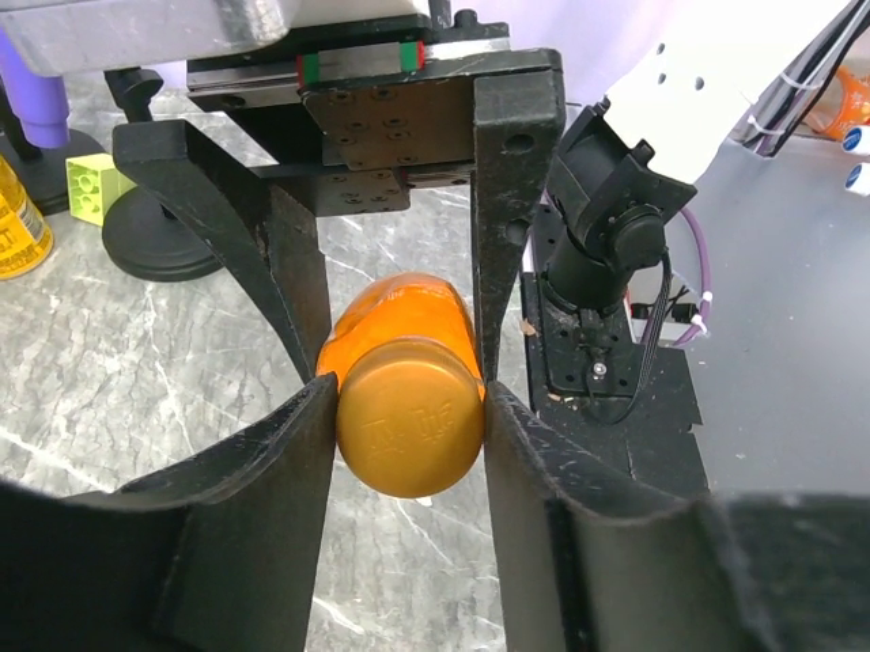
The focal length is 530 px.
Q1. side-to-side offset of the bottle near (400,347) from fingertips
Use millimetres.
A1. About 3 mm left.

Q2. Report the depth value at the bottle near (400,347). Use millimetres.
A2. Maybe 142 mm.

